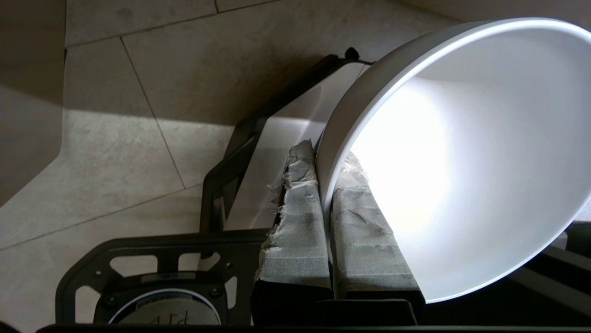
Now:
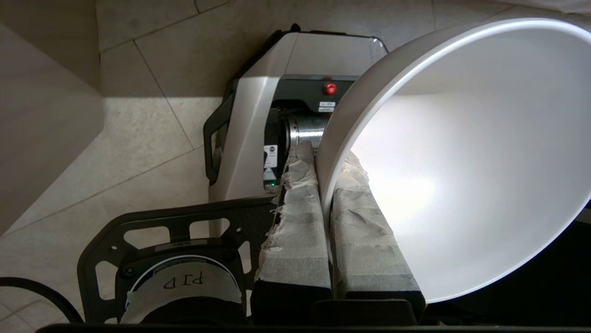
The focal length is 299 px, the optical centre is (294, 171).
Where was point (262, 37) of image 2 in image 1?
[296, 56]
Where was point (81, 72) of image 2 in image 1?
[21, 78]
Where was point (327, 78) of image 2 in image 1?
hidden
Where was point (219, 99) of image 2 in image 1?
[228, 128]
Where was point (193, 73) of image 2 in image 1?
[197, 91]
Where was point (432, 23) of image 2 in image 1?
hidden
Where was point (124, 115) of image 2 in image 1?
[94, 136]
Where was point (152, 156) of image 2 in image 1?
[127, 193]
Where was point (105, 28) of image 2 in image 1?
[81, 15]
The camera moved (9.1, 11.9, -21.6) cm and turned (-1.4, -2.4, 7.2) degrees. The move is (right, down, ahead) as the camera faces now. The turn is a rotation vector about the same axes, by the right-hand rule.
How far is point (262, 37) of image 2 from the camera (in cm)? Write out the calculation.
Same point in image 1: (296, 56)
Lens distortion: small
With the camera's turn undone = (296, 56) rotated by (1.4, 2.4, -7.2) degrees = (294, 47)
Shift in x = 294 − 262 = 32 px
Pixels from centre = 294 − 294 = 0 px
Depth = (focal length × move right − pixels from centre × move ahead) / shift = (299 × 9.1 − 0 × (-21.6)) / 32 = (2720.9 − 0) / 32 = 2720.9 / 32 = 85.0 cm
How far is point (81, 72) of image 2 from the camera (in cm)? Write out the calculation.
Same point in image 1: (21, 78)
Lens distortion: small
With the camera's turn undone = (21, 78) rotated by (1.4, 2.4, -7.2) degrees = (32, 107)
Shift in x = 32 − 81 = -49 px
Pixels from centre = 32 − 294 = -262 px
Depth = (focal length × move right − pixels from centre × move ahead) / shift = (299 × 9.1 − (-262) × (-21.6)) / (-49) = (2720.9 − 5659.2) / (-49) = -2938.3 / (-49) = 60.0 cm
